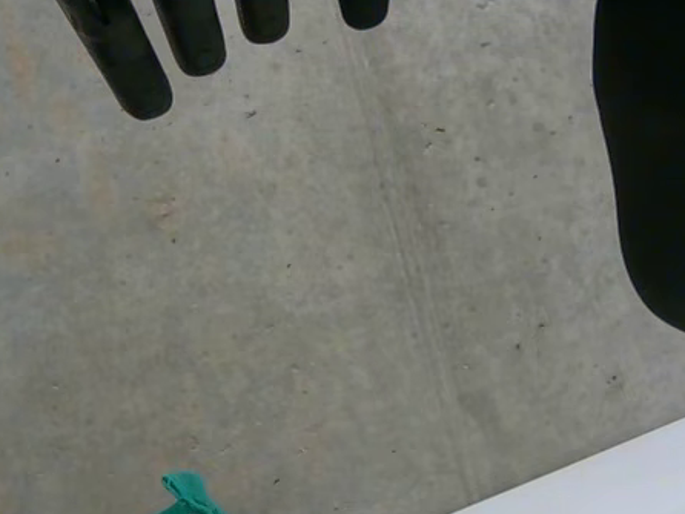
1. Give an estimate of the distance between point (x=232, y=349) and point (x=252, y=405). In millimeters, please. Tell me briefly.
Around 64 mm, point to point.
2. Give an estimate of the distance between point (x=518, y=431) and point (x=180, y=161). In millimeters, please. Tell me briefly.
Around 490 mm, point to point.
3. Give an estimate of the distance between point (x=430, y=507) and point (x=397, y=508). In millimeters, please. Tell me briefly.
Around 39 mm, point to point.
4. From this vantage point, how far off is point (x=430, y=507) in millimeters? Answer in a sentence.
It's 680 mm away.
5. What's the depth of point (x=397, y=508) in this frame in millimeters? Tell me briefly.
673 mm.
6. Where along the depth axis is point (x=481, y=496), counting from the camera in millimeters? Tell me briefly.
691 mm or so.
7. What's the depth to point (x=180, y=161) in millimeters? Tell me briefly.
Roughly 644 mm.
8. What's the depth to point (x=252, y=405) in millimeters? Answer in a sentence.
It's about 647 mm away.
